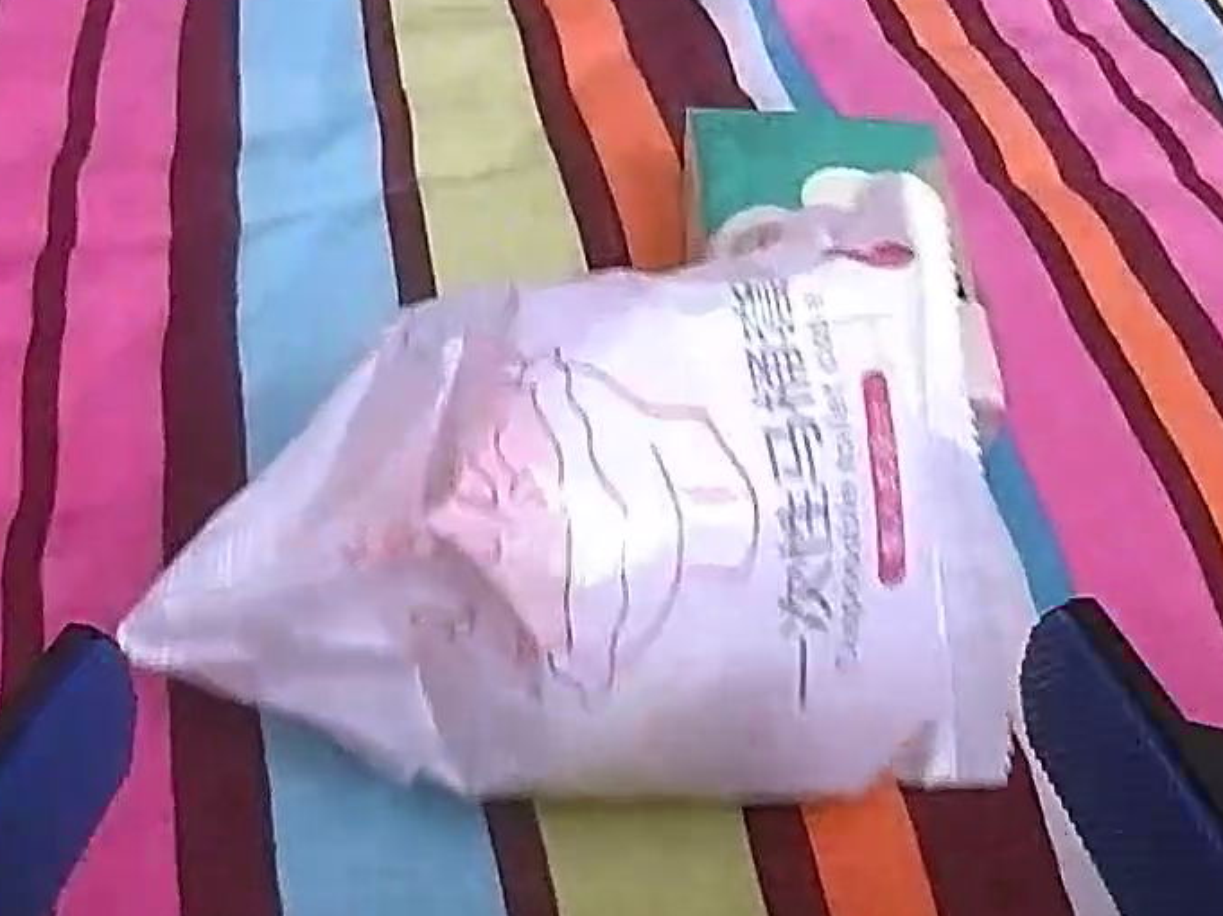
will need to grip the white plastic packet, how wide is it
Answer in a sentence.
The true width of the white plastic packet is 6.8 centimetres.
